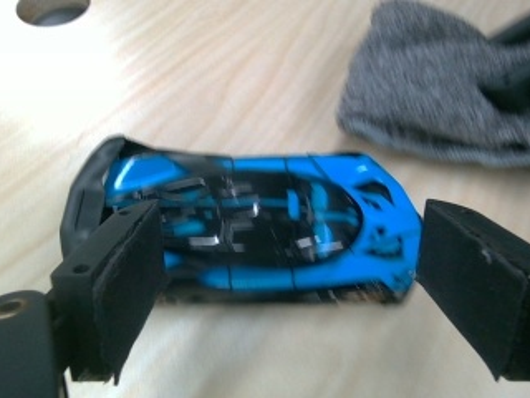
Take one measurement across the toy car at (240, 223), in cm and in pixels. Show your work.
Actual span ≈ 6.2 cm
Endpoints: (236, 300), (245, 158)
Apparent span = √((245 - 236)² + (300 - 158)²) = 142 px
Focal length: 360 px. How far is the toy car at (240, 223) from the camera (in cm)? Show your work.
Distance = focal length · actual span / apparent span = 360 · 6.2 / 142 = 15.7 cm
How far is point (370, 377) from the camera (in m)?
0.15
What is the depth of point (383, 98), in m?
0.19
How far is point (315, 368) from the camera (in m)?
0.15
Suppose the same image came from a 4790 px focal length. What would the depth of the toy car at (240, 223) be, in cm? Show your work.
Distance = focal length · actual span / apparent span = 4790 · 6.2 / 142 = 209.1 cm
